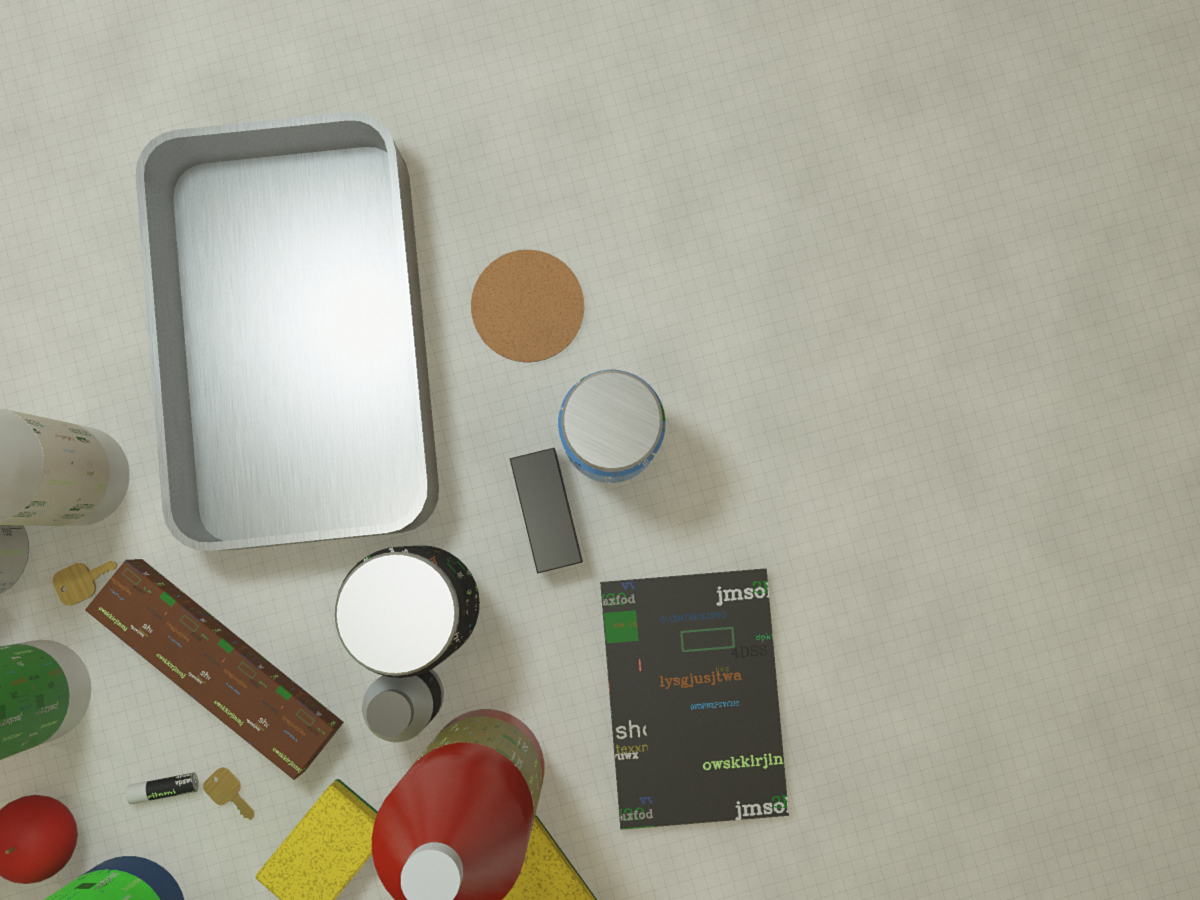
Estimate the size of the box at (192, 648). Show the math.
Actual size ≈ 19.8 cm
Opposite edges: (109, 581), (319, 751)
Size in pixels = sqrt((319 - 109)^2 + (751 - 581)^2) = 270 px
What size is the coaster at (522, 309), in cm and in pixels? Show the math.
Actual size ≈ 8.6 cm
Opposite edges: (487, 345), (566, 266)
Size in pixels = sqrt((566 - 487)^2 + (345 - 266)^2) = 112 px
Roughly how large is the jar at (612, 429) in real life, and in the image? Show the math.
Actual size ≈ 7.6 cm
Opposite edges: (612, 370), (612, 482)
Size in pixels = 482 - 370 = 112 px
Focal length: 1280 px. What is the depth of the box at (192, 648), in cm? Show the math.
Depth = focal length * actual size / size in pixels = 1280 * 19.8 / 270 = 93.9 cm
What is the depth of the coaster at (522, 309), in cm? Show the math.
Depth = focal length * actual size / size in pixels = 1280 * 8.6 / 112 = 98.3 cm
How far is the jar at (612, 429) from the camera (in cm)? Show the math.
Depth = focal length * actual size / size in pixels = 1280 * 7.6 / 112 = 86.9 cm
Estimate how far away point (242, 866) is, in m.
0.954
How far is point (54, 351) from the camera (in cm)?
98.0
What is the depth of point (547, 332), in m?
0.976
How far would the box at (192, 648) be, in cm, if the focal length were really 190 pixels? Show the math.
Depth = focal length * actual size / size in pixels = 190 * 19.8 / 270 = 13.9 cm
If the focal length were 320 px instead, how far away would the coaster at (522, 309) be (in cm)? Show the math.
Depth = focal length * actual size / size in pixels = 320 * 8.6 / 112 = 24.6 cm
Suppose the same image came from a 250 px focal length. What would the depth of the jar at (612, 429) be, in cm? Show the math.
Depth = focal length * actual size / size in pixels = 250 * 7.6 / 112 = 17.0 cm
